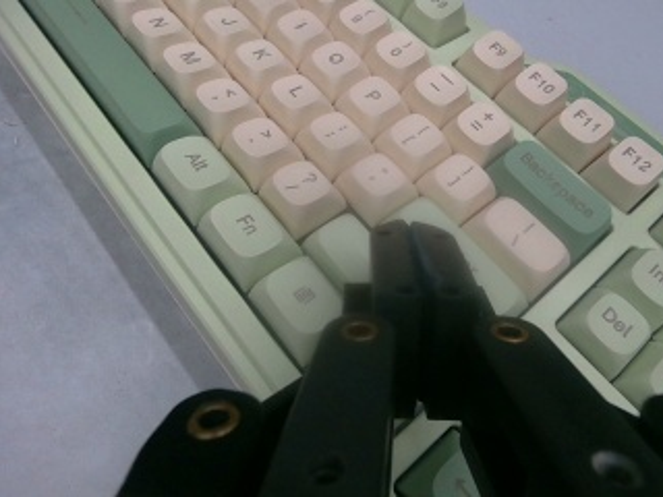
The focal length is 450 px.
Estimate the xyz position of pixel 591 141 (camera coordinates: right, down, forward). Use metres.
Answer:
(0.078, -0.032, 0.128)

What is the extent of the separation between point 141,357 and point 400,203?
0.080 metres

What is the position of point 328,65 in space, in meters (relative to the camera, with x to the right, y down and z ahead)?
(-0.001, -0.058, 0.143)

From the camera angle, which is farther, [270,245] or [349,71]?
[349,71]

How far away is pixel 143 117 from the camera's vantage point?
12.8cm

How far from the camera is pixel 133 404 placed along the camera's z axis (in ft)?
0.385

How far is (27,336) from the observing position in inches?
4.86

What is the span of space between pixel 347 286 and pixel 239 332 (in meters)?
0.031

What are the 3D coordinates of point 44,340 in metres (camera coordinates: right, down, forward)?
(-0.074, 0.024, 0.123)

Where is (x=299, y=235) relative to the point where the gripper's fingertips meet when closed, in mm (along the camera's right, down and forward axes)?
(-26, -10, 5)

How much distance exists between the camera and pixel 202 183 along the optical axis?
0.118 meters

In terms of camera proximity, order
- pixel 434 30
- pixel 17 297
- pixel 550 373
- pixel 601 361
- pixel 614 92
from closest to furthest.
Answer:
1. pixel 550 373
2. pixel 601 361
3. pixel 17 297
4. pixel 434 30
5. pixel 614 92

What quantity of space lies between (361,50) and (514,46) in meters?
0.051

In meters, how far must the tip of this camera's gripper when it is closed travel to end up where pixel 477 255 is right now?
0.020

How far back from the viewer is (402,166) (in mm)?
129

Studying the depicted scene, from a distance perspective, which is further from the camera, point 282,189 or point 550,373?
point 282,189

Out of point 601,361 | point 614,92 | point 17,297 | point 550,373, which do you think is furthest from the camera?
point 614,92

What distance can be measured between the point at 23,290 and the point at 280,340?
7.6cm

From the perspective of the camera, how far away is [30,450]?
111mm

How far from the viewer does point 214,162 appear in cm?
12.2

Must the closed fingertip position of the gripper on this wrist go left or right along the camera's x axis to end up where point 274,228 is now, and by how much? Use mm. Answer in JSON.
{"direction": "left", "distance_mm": 32}

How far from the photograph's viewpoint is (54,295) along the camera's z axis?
0.130 metres

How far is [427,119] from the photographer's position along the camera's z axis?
138 mm

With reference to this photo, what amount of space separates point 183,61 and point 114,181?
1.66 inches

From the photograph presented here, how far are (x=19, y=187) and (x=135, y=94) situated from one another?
0.049m

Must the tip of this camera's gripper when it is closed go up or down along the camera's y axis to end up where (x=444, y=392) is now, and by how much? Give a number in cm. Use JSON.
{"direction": "down", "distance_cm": 1.9}

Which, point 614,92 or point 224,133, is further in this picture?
point 614,92
